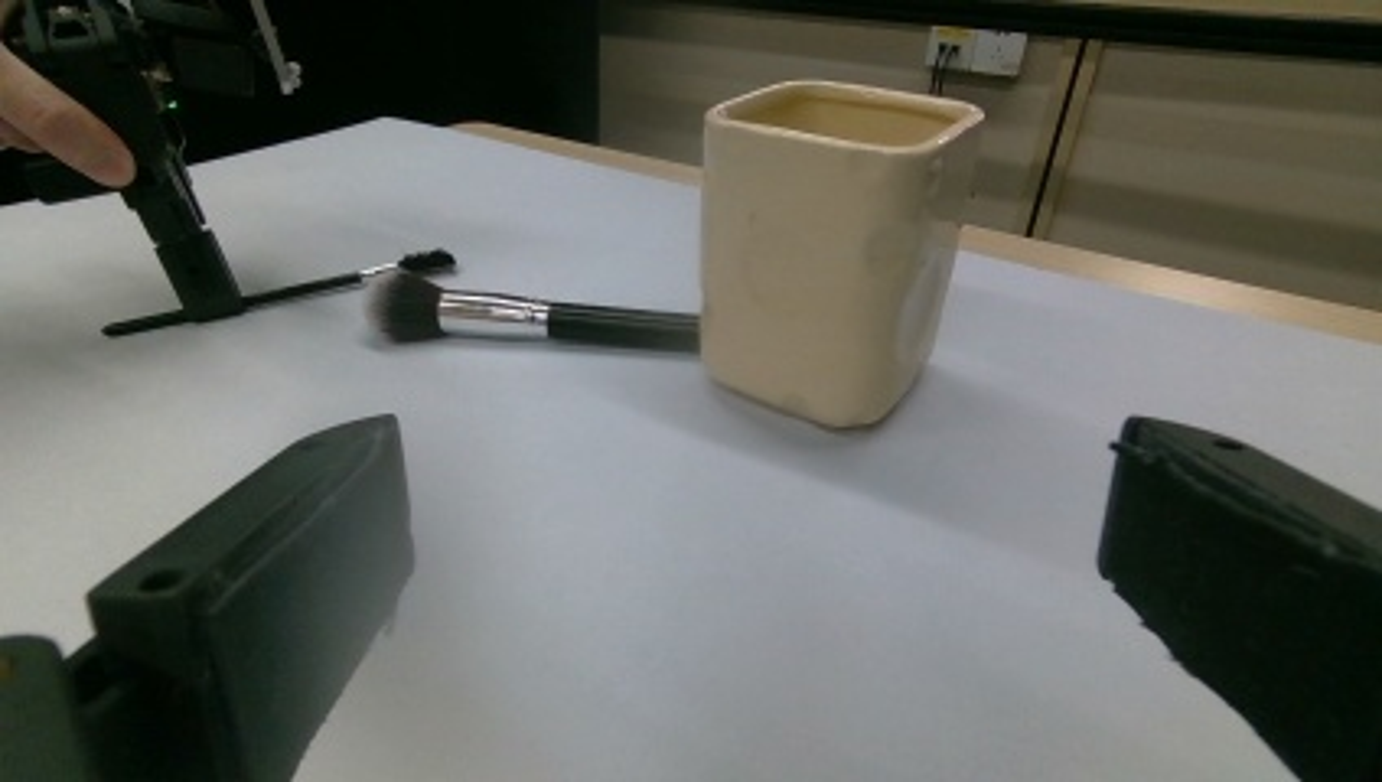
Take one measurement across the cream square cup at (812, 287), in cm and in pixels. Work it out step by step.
Real size ≈ 13.1 cm
Edges: (790, 412), (849, 85)
Apparent size = √((849 − 790)² + (412 − 85)²) = 332 px
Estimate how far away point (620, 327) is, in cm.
31.7
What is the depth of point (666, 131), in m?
1.74
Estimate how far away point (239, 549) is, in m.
0.06
